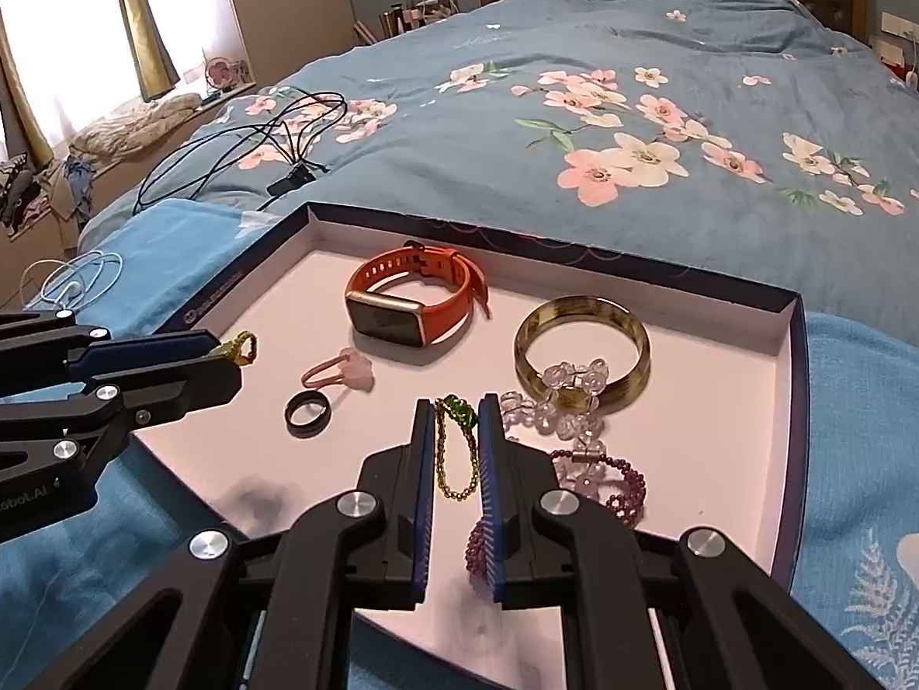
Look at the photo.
### If I poke the right side of the orange watch, as seen in the image, does it move closer to the pink flower at pixel (598, 180)?
No.

### From the camera's view, which of the two is not the leftmost: the orange watch or the pink flower at pixel (598, 180)?
The pink flower.

### Sorting items by how far they are from the camera, closest first, does the pink flower at pixel (598, 180) come after the orange watch?
Yes.

### First claim: the pink flower at pixel (598, 180) is nearer the camera than the orange watch. Second claim: the orange watch is nearer the camera than the pink flower at pixel (598, 180). Which is false, the first claim or the second claim?
The first claim.

### If a scanner read this picture from top to bottom, which of the orange watch or the pink flower at pixel (598, 180) would get scanned last?
The orange watch.

